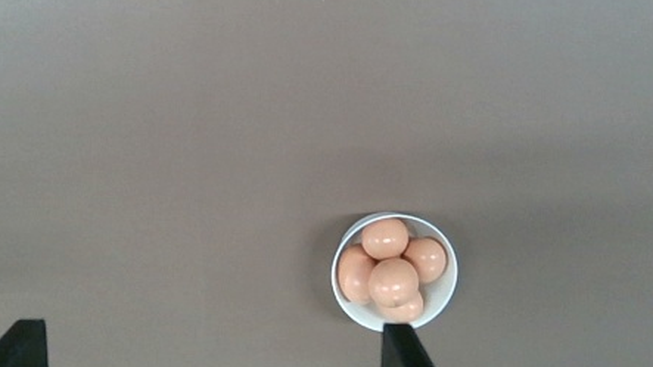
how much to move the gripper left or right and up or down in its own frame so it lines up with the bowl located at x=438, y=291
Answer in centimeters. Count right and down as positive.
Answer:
18.7, 13.9
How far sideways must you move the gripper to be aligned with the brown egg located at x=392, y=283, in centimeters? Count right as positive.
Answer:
13.4
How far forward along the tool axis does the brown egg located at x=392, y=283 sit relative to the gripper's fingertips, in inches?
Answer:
12.9
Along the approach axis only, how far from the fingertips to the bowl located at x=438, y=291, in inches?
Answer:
14.3
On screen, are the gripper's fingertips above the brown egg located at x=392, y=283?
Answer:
no
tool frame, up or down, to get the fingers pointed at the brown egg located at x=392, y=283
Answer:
down
